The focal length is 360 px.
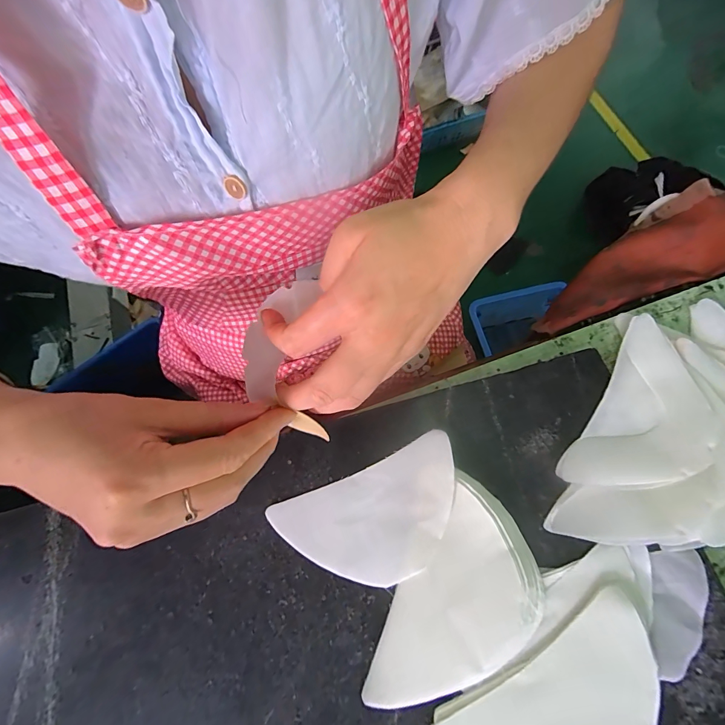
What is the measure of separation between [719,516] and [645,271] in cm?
22.9

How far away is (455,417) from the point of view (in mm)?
299

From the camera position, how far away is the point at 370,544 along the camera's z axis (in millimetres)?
265

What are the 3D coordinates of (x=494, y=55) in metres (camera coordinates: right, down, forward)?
(0.085, -0.198, 0.233)

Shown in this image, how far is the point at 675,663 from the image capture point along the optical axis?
0.758 feet

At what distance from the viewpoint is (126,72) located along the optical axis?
0.15 m

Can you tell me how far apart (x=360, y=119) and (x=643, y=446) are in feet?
0.98

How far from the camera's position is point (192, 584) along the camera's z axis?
0.887 feet

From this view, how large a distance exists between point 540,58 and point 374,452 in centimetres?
28.9

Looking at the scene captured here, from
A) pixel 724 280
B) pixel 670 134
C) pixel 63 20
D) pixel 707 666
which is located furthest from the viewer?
pixel 670 134

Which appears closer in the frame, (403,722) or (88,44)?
(88,44)

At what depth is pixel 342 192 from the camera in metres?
0.20

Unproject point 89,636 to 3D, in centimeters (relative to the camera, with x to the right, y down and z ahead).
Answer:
(-20.0, 20.1, 26.4)

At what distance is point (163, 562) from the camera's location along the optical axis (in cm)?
27.7

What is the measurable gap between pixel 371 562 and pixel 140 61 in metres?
0.31

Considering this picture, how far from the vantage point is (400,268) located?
183mm

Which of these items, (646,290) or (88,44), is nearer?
(88,44)

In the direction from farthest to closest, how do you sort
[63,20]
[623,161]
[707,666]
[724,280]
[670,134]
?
1. [670,134]
2. [623,161]
3. [724,280]
4. [707,666]
5. [63,20]

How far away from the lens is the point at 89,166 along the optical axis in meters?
0.16

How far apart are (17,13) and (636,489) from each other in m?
0.41

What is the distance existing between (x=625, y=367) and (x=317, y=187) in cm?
28.2

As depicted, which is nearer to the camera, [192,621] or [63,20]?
[63,20]

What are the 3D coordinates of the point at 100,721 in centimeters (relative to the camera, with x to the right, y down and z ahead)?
(-17.9, 24.5, 24.6)
